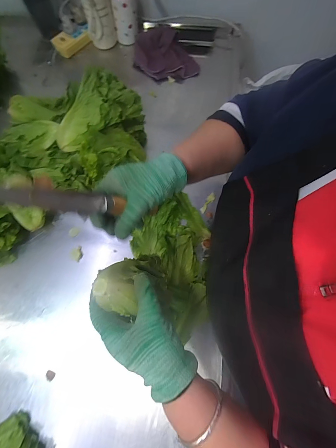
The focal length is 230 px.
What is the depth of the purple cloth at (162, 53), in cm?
64.5
